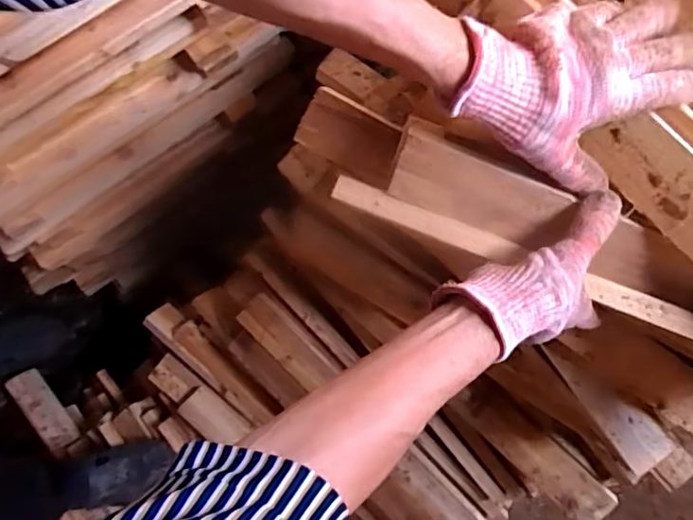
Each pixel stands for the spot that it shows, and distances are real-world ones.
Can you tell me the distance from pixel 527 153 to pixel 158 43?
517 millimetres

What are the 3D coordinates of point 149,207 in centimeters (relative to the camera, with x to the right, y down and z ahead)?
(-31.8, -8.5, 96.9)

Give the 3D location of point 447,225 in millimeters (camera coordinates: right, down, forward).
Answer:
(79, -27, 452)

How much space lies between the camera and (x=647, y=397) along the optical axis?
1.763 feet

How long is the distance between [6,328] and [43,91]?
0.610 metres

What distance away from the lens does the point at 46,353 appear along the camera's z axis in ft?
3.549

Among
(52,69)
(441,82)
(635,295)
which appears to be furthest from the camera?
(52,69)

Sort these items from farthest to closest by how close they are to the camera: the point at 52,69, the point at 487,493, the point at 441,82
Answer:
1. the point at 487,493
2. the point at 52,69
3. the point at 441,82

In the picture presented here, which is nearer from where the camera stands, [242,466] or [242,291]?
[242,466]

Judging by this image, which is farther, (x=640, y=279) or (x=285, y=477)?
(x=640, y=279)

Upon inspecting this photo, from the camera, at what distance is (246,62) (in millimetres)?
847

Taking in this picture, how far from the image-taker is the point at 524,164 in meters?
0.446

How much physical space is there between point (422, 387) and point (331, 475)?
7.6cm

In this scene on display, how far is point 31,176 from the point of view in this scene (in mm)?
779

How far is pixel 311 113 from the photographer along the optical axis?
0.502m

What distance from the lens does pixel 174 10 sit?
0.691 m

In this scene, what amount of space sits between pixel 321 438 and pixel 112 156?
64.7 cm

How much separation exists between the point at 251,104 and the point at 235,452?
0.674 metres

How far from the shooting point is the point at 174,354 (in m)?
0.955

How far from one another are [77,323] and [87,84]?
1.925ft

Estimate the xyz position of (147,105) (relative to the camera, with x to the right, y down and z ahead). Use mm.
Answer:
(-262, -204, 789)

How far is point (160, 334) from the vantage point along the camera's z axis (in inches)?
37.65

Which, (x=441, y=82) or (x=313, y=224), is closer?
(x=441, y=82)
